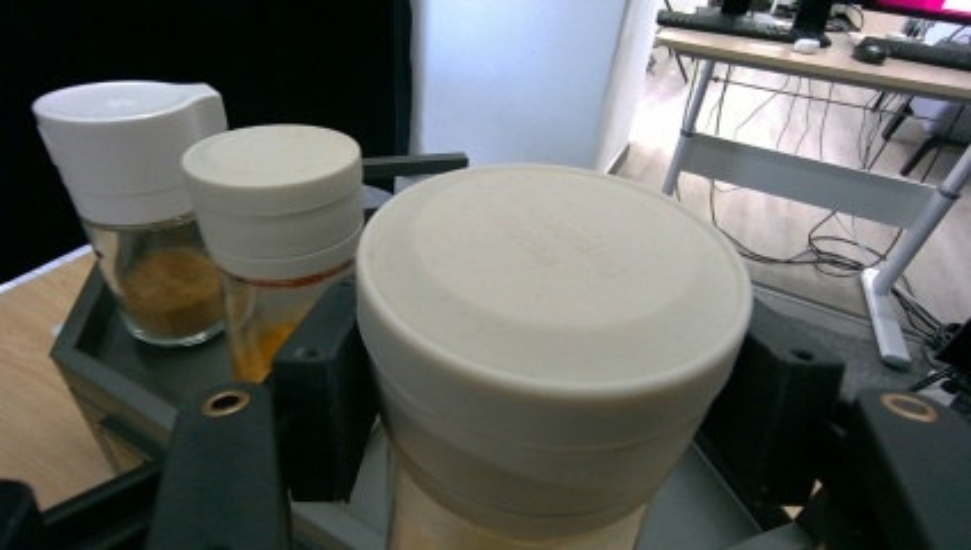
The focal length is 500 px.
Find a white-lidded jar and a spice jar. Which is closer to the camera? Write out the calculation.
White-lidded jar: pixel (555, 294), depth ~ 5.8 cm
Spice jar: pixel (120, 129), depth ~ 20.2 cm
Depths: 5.8 < 20.2
Closer to the camera: white-lidded jar
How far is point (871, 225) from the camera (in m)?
2.05
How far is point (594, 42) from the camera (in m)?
1.49
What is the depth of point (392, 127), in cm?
147.1
